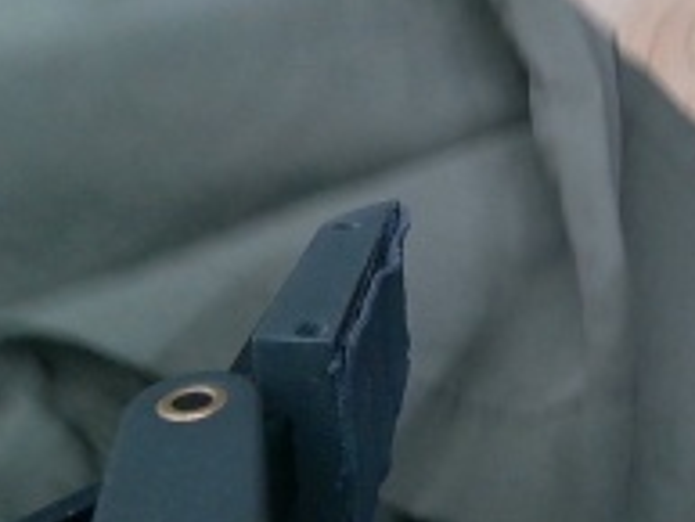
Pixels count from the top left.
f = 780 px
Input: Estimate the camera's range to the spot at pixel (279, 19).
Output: about 191 millimeters
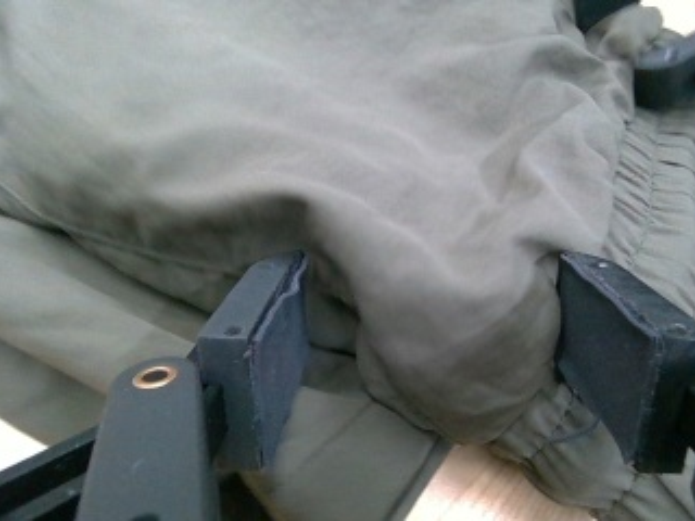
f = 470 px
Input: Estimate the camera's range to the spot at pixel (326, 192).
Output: about 96 millimeters
